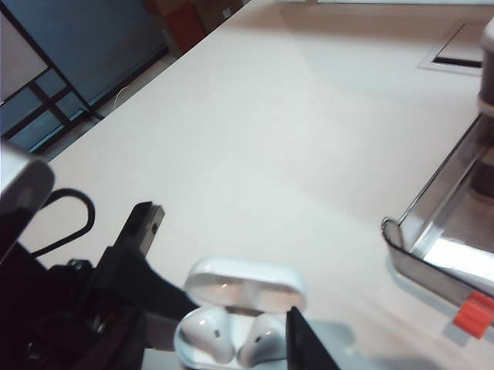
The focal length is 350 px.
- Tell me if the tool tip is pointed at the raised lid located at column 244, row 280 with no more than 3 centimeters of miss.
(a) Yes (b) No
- (a) Yes
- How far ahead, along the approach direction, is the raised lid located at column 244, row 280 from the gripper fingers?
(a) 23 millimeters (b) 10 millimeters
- (a) 23 millimeters
